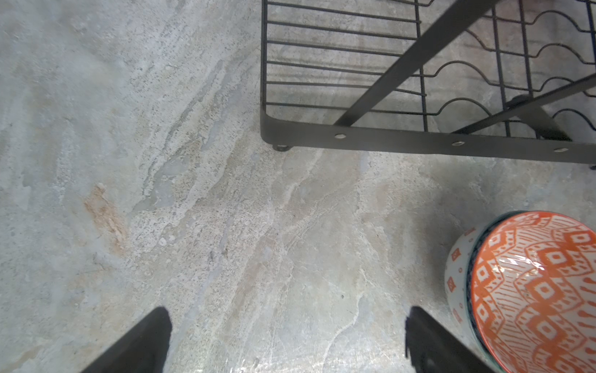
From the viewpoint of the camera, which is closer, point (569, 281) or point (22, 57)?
point (22, 57)

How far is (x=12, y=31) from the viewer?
187 millimetres

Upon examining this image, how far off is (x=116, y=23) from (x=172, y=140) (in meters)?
0.110

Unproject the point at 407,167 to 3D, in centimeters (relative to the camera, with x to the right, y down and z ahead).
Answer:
(10.8, -1.7, 24.6)

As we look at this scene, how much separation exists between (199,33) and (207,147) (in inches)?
3.95

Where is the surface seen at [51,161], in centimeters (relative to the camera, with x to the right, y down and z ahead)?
(-19.6, -1.9, 18.5)

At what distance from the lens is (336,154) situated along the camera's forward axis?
9.14 inches

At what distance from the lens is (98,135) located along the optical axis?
193mm

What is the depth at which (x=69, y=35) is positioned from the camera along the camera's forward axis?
0.195m

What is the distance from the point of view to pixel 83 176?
0.189m

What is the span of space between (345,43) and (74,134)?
0.255 m

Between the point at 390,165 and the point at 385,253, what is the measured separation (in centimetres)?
7.8

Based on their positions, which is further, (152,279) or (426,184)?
(426,184)

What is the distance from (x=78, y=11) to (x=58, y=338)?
248 mm

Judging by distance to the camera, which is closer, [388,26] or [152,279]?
[152,279]

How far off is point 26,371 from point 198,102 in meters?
0.225

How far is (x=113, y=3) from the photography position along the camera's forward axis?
204 millimetres

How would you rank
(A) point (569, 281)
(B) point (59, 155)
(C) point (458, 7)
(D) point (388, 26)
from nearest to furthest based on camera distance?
1. (C) point (458, 7)
2. (B) point (59, 155)
3. (A) point (569, 281)
4. (D) point (388, 26)

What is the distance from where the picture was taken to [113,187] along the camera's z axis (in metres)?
0.192

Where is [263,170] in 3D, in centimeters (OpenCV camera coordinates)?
(-3.2, -1.4, 21.7)

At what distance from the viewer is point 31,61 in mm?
188

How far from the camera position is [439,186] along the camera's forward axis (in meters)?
0.251

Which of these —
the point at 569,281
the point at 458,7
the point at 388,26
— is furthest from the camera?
the point at 388,26
